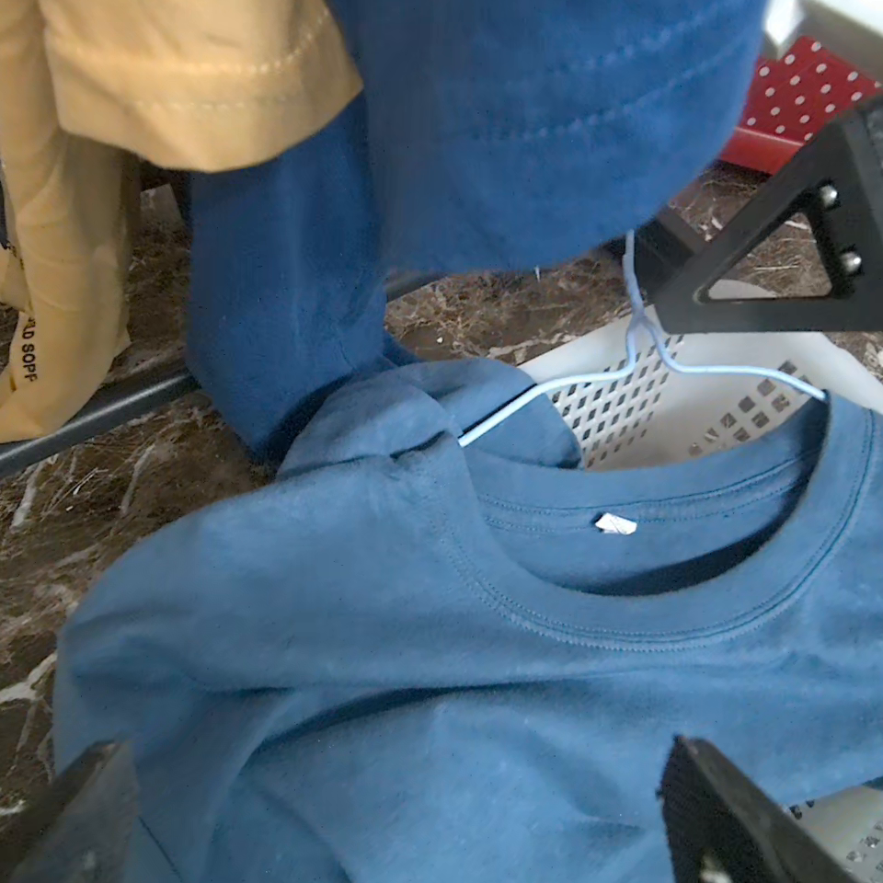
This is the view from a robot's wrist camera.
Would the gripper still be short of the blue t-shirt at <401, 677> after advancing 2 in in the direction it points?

yes

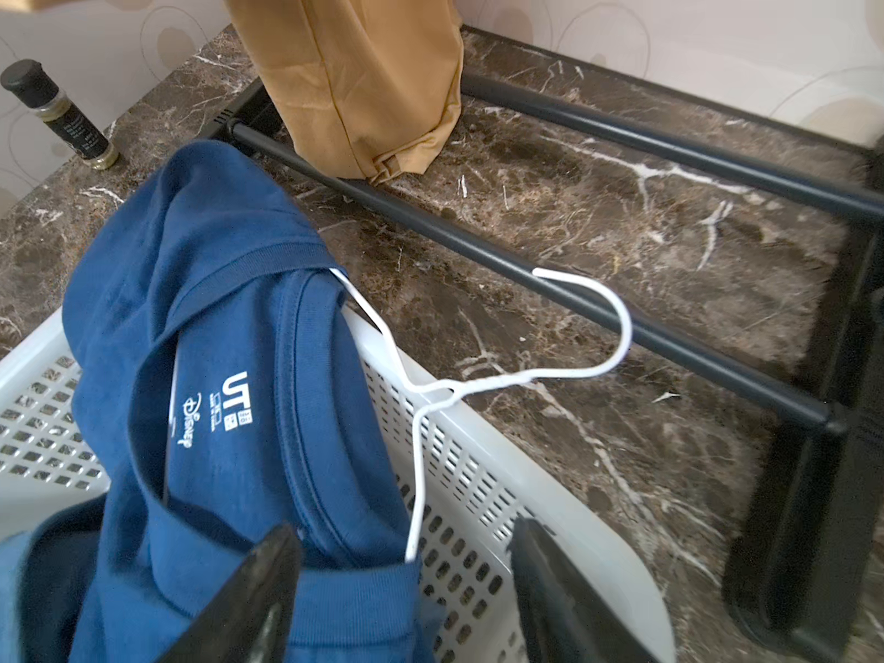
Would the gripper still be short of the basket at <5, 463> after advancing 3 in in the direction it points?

yes

